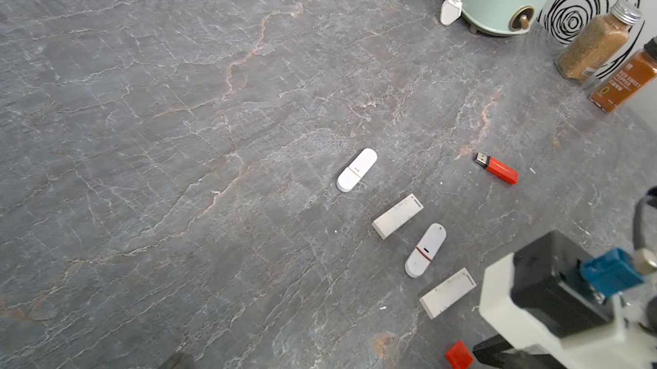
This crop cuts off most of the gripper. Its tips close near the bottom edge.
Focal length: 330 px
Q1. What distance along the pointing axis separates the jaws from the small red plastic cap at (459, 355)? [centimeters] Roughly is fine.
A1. 11 centimeters ahead.

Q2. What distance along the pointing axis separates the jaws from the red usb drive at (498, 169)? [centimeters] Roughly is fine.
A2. 29 centimeters ahead.

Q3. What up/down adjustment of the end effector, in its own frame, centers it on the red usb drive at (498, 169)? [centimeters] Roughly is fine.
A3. The up/down move of the end effector in its own frame that lines it up with the red usb drive at (498, 169) is 7 centimeters down.

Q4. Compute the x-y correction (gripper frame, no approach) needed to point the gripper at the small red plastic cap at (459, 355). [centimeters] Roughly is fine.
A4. The gripper should go 9 centimeters right and 14 centimeters down.

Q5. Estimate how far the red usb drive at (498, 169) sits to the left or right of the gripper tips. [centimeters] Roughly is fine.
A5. About 18 centimeters right, I think.

